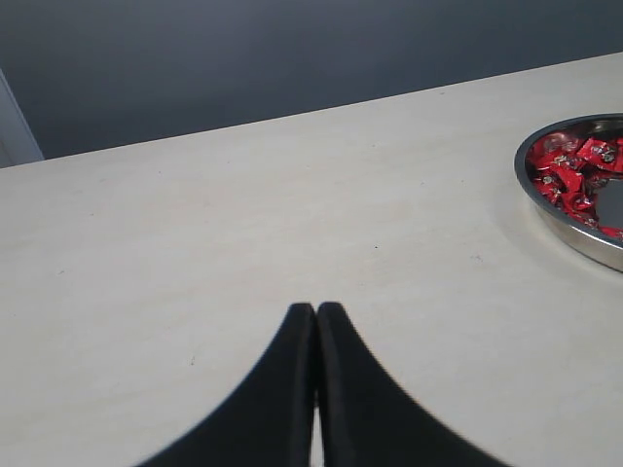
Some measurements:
What's the camera depth reading for pixel column 433, row 444 (m)? A rough figure will do. Return JSON. Answer: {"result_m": 0.06}
distance camera pixel column 558, row 137
Report lengths in m. A rough figure will do. Return JSON. Answer: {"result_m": 0.48}
I'd like to know which is nearer the camera: pixel column 159, row 284 or pixel column 535, row 111. Return JSON. Answer: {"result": "pixel column 159, row 284"}
What is the Euclidean distance between pixel column 535, row 111 and pixel column 159, row 284 (m)? A rough figure will do. Return JSON. Answer: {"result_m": 0.51}
